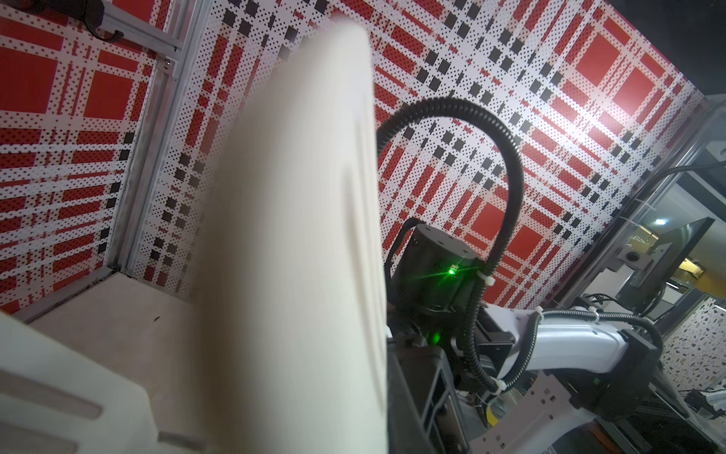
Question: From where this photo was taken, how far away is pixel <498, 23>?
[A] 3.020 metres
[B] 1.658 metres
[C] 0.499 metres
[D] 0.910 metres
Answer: [C]

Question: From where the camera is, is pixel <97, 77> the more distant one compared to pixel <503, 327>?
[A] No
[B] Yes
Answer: [B]

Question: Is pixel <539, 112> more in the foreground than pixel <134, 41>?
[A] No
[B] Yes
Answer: [A]

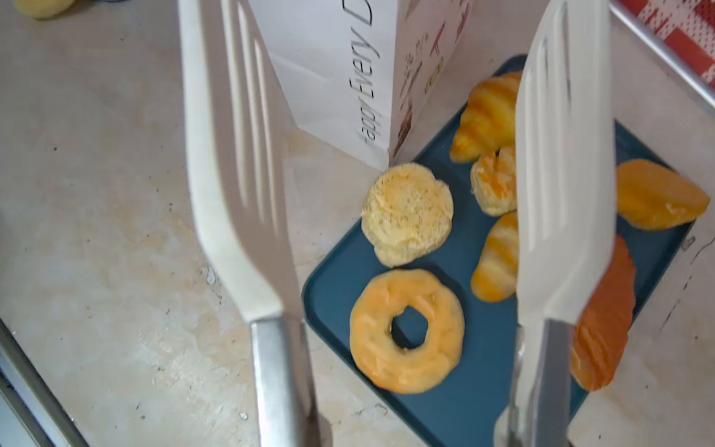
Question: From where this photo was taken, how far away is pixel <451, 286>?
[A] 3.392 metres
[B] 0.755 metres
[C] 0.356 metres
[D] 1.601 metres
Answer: [C]

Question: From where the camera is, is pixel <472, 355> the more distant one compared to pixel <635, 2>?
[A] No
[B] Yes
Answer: [A]

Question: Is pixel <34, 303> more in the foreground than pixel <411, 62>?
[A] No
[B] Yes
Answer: [A]

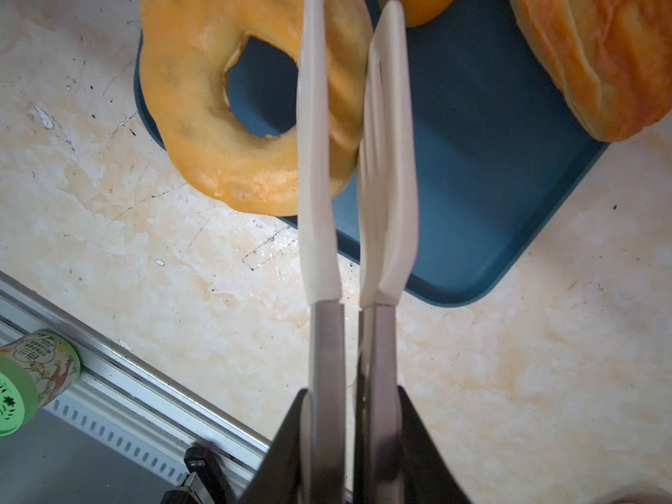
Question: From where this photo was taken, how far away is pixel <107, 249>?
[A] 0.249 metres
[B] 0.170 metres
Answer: [A]

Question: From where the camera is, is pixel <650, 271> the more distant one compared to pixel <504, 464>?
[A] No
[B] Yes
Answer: [A]

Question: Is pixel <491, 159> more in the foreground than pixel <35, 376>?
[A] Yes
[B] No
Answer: [A]

